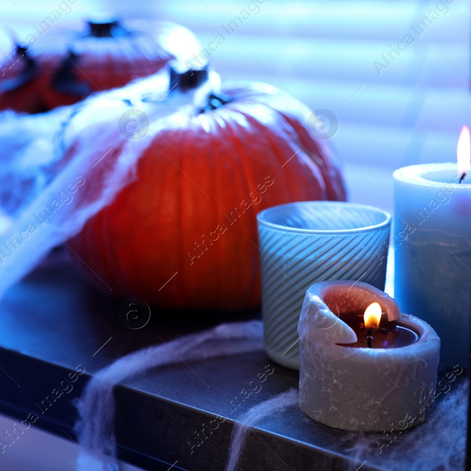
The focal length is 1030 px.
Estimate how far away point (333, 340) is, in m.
0.479
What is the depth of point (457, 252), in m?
0.528
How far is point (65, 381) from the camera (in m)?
0.565
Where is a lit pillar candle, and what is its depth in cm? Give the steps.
Location: (449, 249)
Opposite edges: (460, 365), (462, 129)
Size in pixels = √((462 − 460)² + (365 − 129)²) = 236 px
Physical size ≈ 12.2 cm
Depth = focal length × physical size / size in pixels = 1030 × 12.2 / 236 = 53.2 cm
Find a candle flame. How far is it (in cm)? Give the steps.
Location: (463, 152)
Opposite edges: (461, 175), (465, 125)
Size in pixels = √((465 − 461)² + (175 − 125)²) = 50 px
Physical size ≈ 2.6 cm
Depth = focal length × physical size / size in pixels = 1030 × 2.6 / 50 = 53.6 cm
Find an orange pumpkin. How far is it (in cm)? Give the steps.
Location: (206, 202)
Opposite edges: (106, 293), (308, 109)
Size in pixels = √((308 − 106)² + (293 − 109)²) = 273 px
Physical size ≈ 16.2 cm
Depth = focal length × physical size / size in pixels = 1030 × 16.2 / 273 = 61.1 cm
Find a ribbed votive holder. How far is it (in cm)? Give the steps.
Location: (314, 260)
Opposite edges: (264, 340), (360, 205)
Size in pixels = √((360 − 264)² + (340 − 205)²) = 166 px
Physical size ≈ 8.9 cm
Depth = focal length × physical size / size in pixels = 1030 × 8.9 / 166 = 55.2 cm
